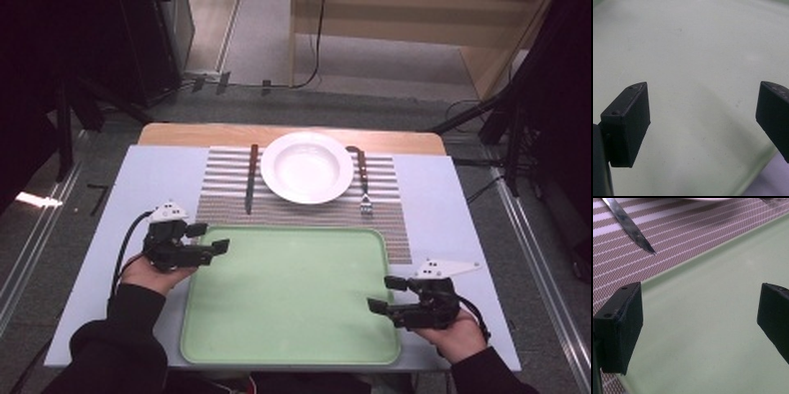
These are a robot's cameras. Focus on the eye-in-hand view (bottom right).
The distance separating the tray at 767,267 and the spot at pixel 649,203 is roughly 7in.
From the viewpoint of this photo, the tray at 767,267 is 10in away.
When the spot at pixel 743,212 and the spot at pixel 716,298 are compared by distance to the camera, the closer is the spot at pixel 716,298.
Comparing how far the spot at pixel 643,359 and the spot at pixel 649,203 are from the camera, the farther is the spot at pixel 649,203.
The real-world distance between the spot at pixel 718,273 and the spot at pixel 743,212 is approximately 6in.
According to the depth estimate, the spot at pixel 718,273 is 9in from the camera.
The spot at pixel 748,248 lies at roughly 10in from the camera.
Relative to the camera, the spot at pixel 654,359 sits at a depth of 6in.
